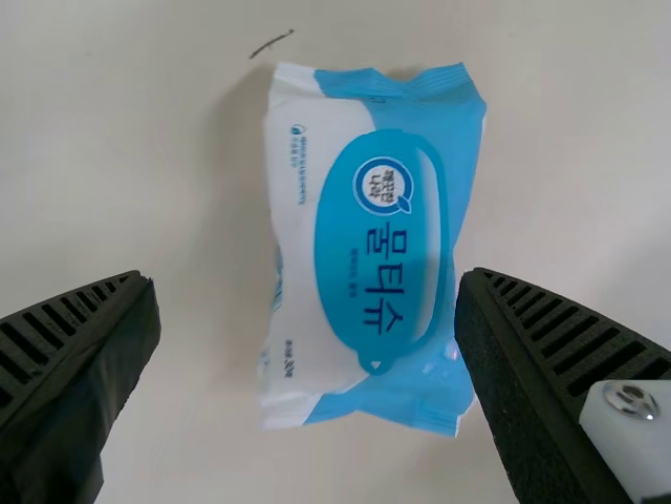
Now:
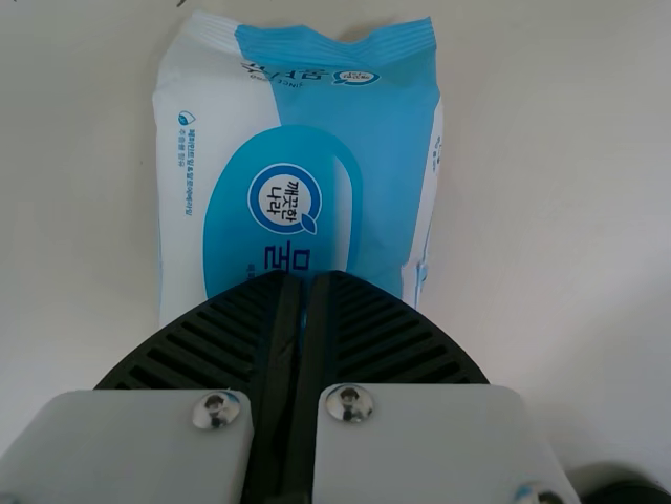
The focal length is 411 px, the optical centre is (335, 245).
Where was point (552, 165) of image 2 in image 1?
[542, 166]
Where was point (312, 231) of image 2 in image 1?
[408, 210]
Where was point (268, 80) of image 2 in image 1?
[360, 100]
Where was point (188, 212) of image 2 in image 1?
[301, 203]
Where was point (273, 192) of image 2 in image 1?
[373, 180]
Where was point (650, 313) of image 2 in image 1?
[624, 273]
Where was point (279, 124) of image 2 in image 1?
[374, 129]
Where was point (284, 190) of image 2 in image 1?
[382, 177]
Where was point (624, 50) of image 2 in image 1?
[577, 86]
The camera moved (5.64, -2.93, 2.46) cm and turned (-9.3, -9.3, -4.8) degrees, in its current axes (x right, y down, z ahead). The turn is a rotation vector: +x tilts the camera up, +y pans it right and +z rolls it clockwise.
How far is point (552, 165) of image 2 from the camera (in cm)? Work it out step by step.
Match in image 1: (542, 166)
Lens distortion: small
With the camera's turn undone = (542, 166) rotated by (9.3, 9.3, 4.8) degrees = (657, 105)
Parallax in x = 657 - 552 = 105 px
Pixels from centre = 657 - 335 = 322 px
Depth = (focal length * move right - pixels from centre * move ahead) / parallax = (411 * 5.64 - 322 * 2.46) / 105 = (2318.04 - 792.12) / 105 = 1525.92 / 105 = 14.5 cm
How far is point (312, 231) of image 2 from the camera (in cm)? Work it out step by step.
Match in image 1: (408, 210)
Lens distortion: small
With the camera's turn undone = (408, 210) rotated by (9.3, 9.3, 4.8) degrees = (488, 148)
Parallax in x = 488 - 312 = 176 px
Pixels from centre = 488 - 335 = 153 px
Depth = (focal length * move right - pixels from centre * move ahead) / parallax = (411 * 5.64 - 153 * 2.46) / 176 = (2318.04 - 376.38) / 176 = 1941.66 / 176 = 11.0 cm
